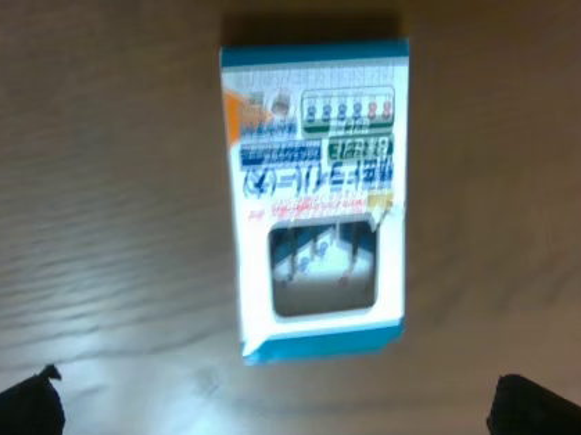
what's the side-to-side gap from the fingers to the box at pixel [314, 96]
Right: 1.6 centimetres
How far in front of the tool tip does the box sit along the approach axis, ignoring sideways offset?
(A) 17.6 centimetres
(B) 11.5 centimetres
(B)
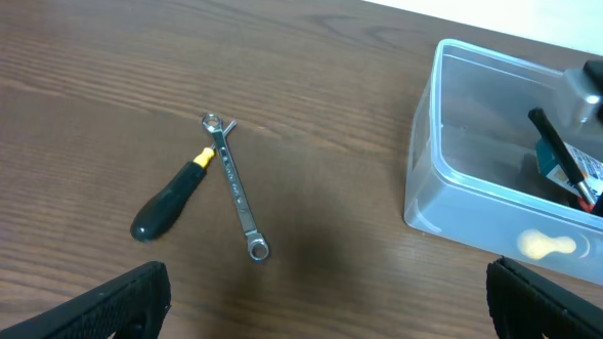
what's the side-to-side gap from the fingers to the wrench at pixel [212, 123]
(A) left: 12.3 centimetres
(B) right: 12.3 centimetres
(A)
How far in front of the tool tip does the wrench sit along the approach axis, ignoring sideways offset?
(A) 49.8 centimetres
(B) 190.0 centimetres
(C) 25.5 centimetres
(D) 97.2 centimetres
(C)
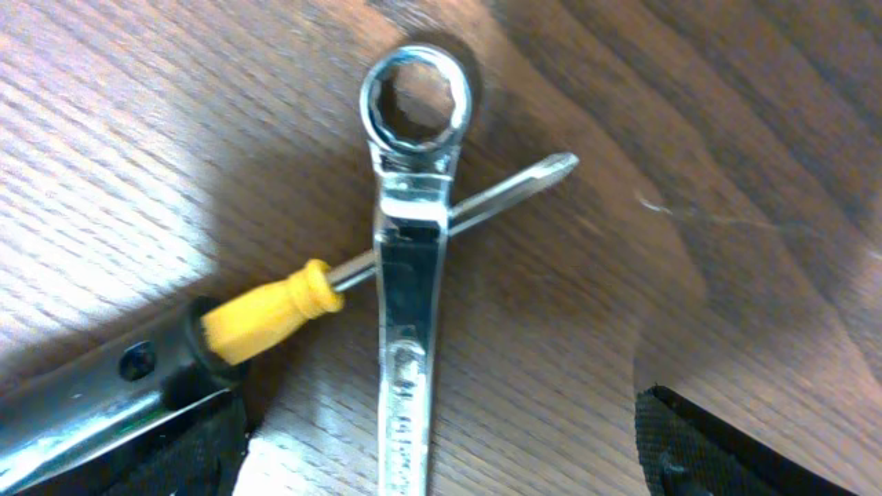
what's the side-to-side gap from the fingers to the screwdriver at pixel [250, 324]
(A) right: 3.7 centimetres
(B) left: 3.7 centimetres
(B)
